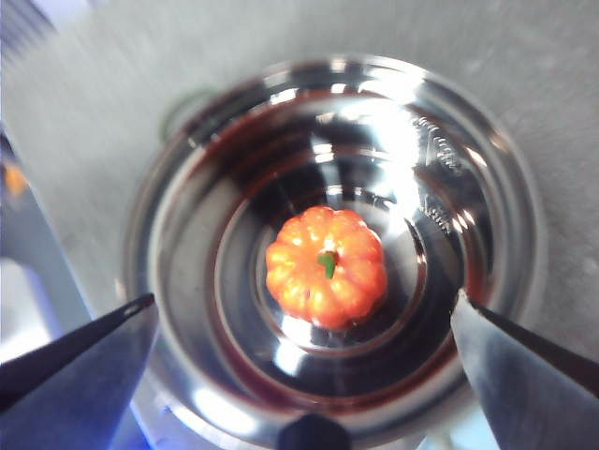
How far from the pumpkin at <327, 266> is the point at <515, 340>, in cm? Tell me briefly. Going straight from the point at <515, 340> to the pumpkin at <327, 266> covers 16.2 cm.
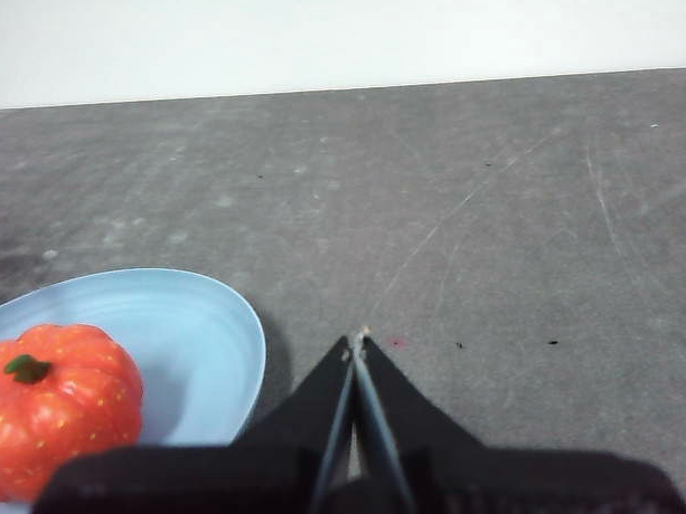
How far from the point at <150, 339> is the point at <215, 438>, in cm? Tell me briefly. Going straight from the point at <215, 438> to the point at <150, 339> covers 9.4 cm.
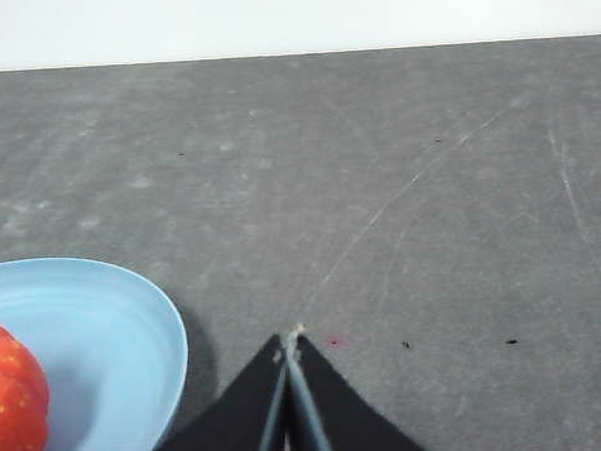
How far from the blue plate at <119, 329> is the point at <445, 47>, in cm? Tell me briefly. Going straight from the point at <445, 47> to the blue plate at <119, 329> covers 56.8 cm.
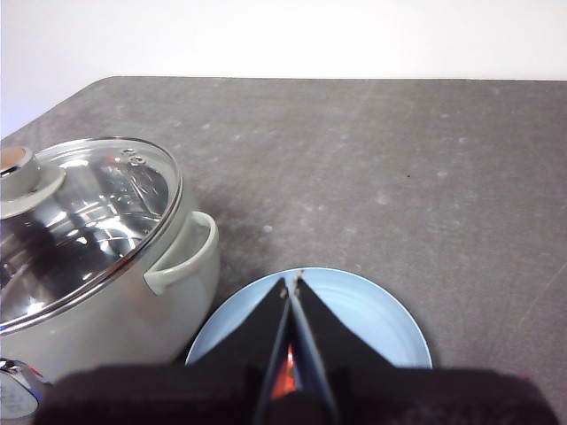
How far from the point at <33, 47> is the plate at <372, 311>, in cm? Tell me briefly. Going straight from the plate at <372, 311> to the point at <33, 47> covers 108.7 cm.
